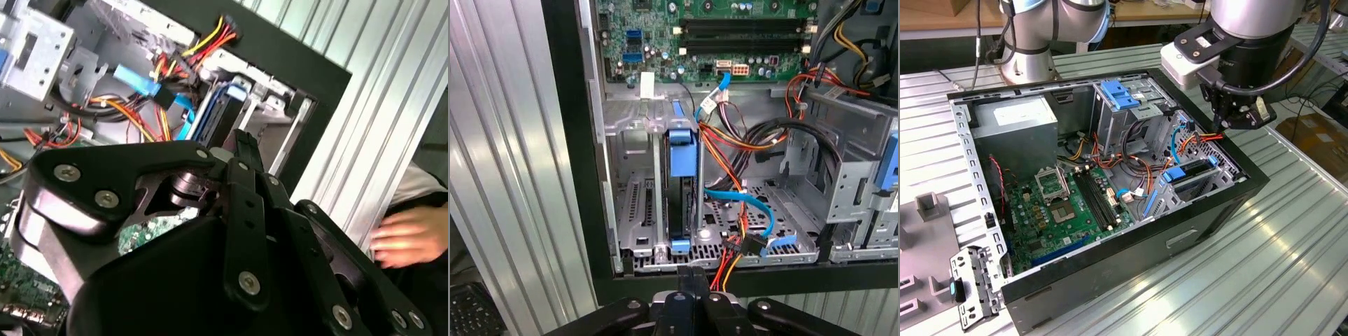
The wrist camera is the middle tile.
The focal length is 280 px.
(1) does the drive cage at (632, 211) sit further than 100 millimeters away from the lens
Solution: Yes
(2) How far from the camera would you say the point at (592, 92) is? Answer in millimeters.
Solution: 187 millimeters
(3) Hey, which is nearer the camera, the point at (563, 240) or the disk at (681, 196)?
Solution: The disk at (681, 196)
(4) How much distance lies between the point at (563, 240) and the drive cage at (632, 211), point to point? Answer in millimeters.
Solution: 193 millimeters
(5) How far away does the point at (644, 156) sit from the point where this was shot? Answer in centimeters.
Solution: 38.7 centimeters
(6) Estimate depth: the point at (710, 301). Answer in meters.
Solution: 0.111 meters
